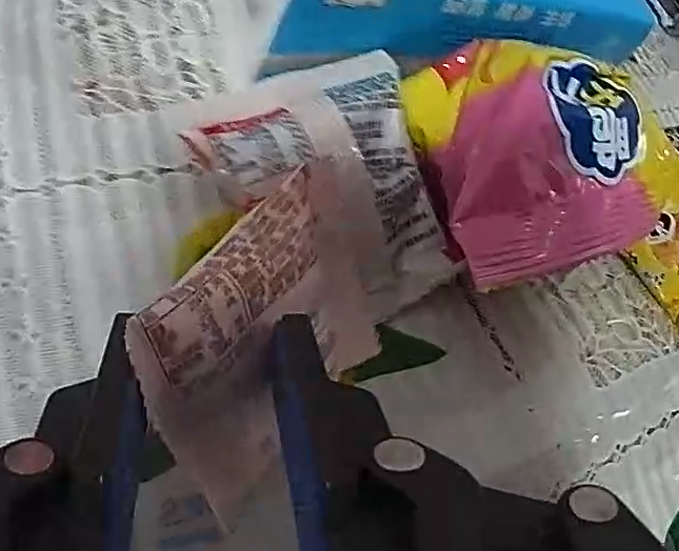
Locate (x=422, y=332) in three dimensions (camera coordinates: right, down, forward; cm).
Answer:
(2.3, 1.6, 17.7)

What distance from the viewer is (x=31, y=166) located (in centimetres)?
15.7

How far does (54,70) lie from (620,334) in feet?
0.658

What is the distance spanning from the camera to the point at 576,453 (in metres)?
0.178

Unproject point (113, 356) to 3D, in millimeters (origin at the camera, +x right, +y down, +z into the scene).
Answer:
(-35, 14, 97)

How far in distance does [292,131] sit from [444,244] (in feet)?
0.167

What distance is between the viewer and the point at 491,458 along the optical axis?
166 millimetres

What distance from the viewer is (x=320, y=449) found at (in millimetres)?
85

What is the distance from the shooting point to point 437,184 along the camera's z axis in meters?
0.174

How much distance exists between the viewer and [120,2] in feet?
0.632

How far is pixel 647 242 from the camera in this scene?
7.99 inches

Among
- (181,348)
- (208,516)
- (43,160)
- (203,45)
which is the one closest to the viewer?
(181,348)

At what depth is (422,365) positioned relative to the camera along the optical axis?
172mm

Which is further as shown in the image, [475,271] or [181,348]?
[475,271]

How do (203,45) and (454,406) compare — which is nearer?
(454,406)

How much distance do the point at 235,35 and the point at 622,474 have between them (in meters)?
0.183

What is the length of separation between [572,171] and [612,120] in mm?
23

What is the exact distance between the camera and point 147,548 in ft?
0.410

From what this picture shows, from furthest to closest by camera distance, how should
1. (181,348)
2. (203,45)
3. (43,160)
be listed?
(203,45), (43,160), (181,348)

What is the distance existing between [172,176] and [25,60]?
0.197 ft

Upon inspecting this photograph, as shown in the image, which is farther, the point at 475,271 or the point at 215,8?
the point at 215,8

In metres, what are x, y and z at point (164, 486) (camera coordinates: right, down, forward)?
(-0.035, 0.046, 0.131)

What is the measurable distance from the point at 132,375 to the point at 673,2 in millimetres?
380
